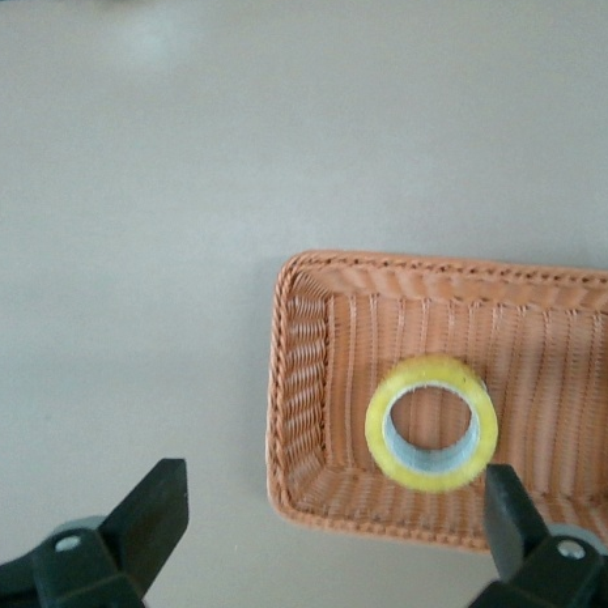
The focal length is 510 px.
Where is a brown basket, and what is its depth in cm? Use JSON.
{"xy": [587, 356], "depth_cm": 45.5}
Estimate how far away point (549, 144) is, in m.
0.453
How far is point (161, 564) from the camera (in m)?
0.135
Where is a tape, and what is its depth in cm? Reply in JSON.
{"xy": [421, 470], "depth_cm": 44.0}
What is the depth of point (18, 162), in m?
0.528
